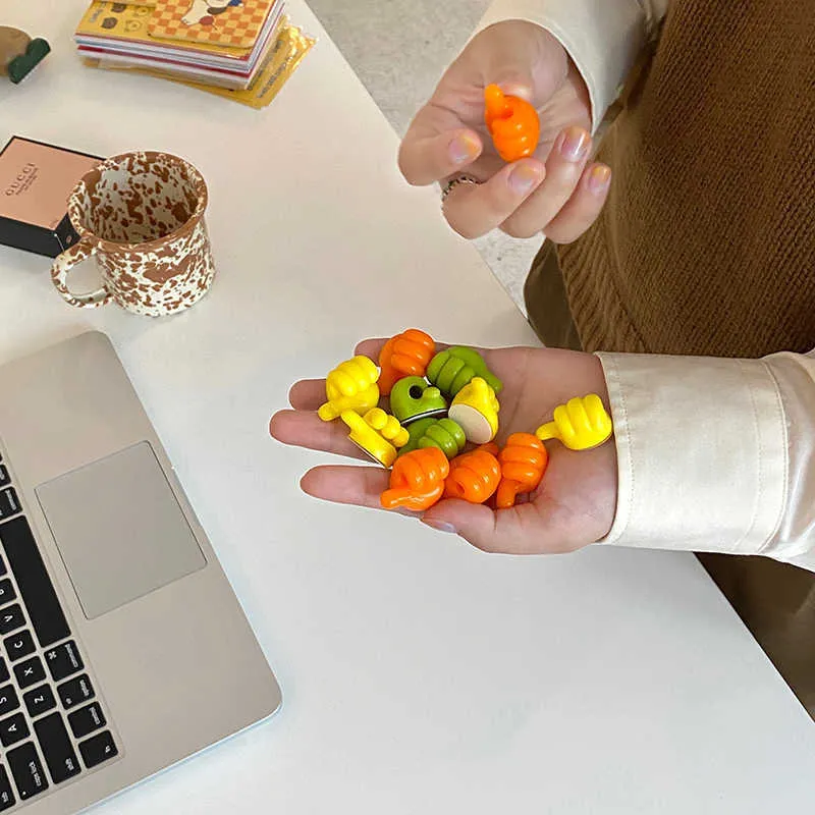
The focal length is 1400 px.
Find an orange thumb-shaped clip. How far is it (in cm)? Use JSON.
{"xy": [510, 123], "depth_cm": 69.3}
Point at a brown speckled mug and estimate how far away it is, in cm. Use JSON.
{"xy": [141, 235], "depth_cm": 79.1}
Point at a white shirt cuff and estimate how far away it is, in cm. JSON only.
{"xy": [697, 452], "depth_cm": 63.8}
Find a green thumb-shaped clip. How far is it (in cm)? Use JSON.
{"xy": [459, 370], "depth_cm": 69.3}
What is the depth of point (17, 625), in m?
0.678
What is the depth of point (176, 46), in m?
0.865
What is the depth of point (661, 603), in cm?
68.8
